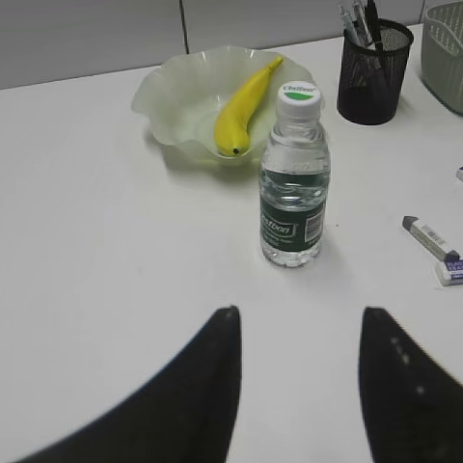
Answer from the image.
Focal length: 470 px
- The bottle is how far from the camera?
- Its depth is about 36.5 centimetres.
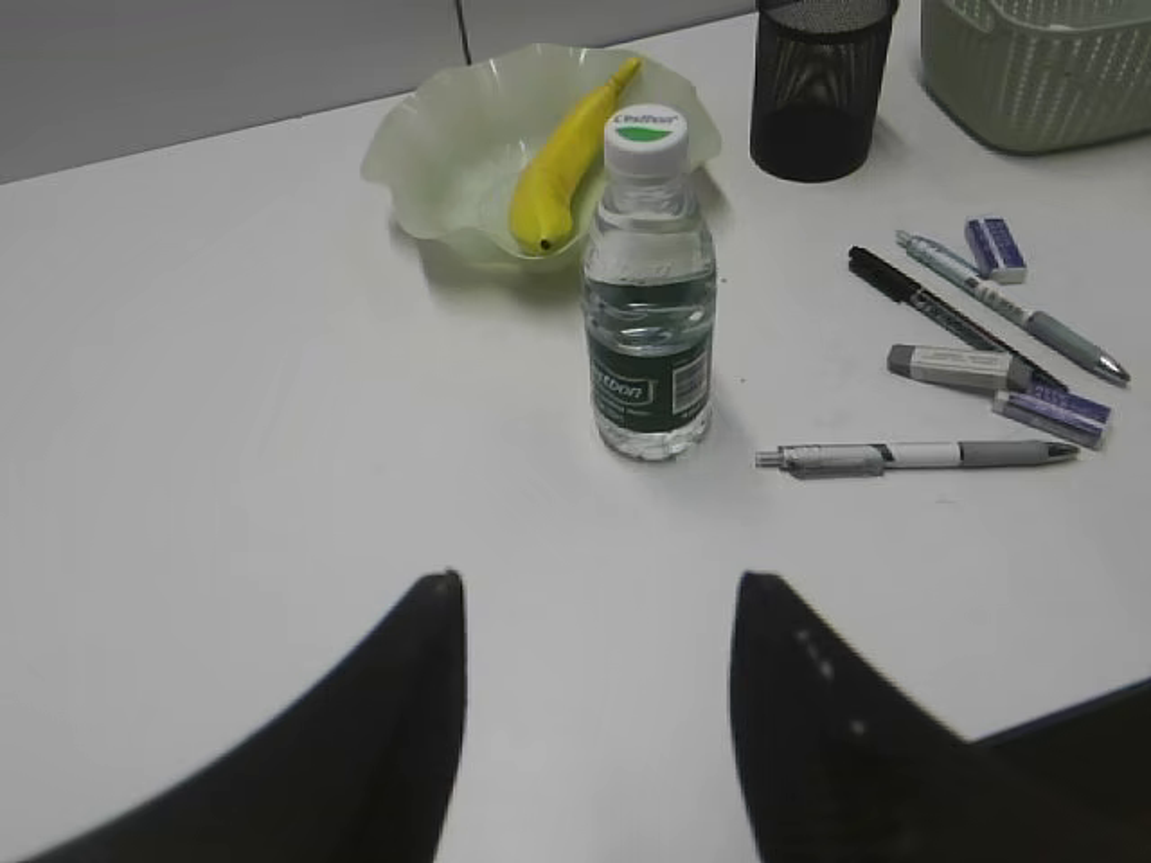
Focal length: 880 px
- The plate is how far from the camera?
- Its depth is about 57.2 centimetres.
